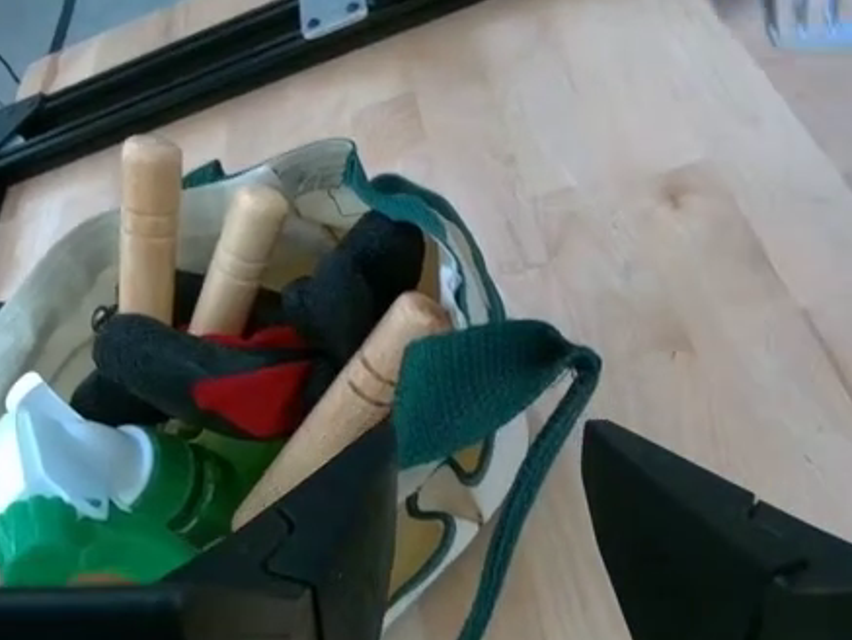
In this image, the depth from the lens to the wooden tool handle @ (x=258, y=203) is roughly 173 mm.
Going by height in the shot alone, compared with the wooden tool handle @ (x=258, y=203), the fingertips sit lower.
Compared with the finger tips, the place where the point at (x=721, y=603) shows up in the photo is lower.
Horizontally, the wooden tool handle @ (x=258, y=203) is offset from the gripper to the left.
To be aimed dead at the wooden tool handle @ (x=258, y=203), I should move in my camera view up.
